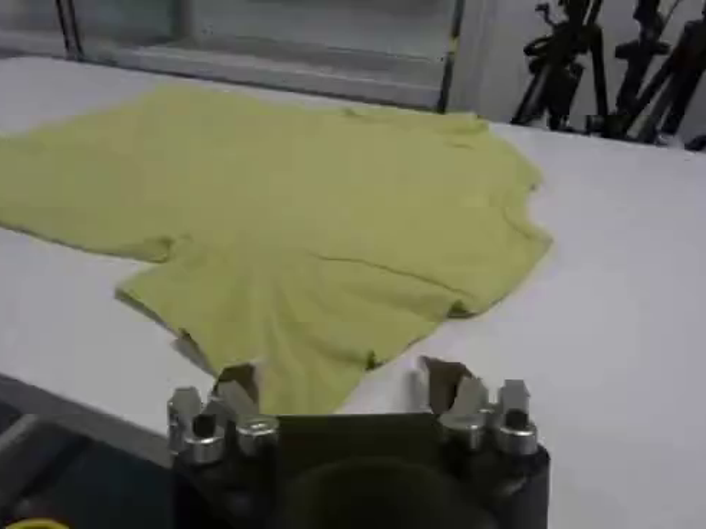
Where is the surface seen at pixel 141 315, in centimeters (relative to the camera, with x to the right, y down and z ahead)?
(-11.6, 2.8, 25.6)

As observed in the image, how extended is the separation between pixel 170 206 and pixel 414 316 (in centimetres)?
21.6

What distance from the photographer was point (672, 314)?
11.85 inches

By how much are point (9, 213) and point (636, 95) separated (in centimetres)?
122.6

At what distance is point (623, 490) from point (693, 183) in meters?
0.44

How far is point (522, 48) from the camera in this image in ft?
4.71

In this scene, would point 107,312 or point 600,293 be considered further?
point 600,293

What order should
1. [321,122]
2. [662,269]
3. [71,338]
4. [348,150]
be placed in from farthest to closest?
[321,122], [348,150], [662,269], [71,338]

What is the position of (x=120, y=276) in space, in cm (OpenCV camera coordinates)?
(-14.3, 0.7, 28.5)

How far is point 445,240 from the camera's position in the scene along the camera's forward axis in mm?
350

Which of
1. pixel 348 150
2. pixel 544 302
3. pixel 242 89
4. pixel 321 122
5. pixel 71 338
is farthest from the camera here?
pixel 242 89

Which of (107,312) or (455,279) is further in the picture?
(455,279)

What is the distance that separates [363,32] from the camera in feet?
4.64

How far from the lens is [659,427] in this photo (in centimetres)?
22.1

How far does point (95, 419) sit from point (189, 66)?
3.997 feet

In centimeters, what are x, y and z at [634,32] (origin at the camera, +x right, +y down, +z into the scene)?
(76.5, -63.0, 132.7)

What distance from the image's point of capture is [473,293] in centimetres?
29.3

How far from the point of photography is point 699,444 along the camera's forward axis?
21.4 centimetres

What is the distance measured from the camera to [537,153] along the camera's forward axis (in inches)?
22.10

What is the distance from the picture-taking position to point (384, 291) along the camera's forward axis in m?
0.28

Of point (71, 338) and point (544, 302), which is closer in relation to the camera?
point (71, 338)

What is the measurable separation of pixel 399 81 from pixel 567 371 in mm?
1008

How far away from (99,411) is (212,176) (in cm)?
26.8
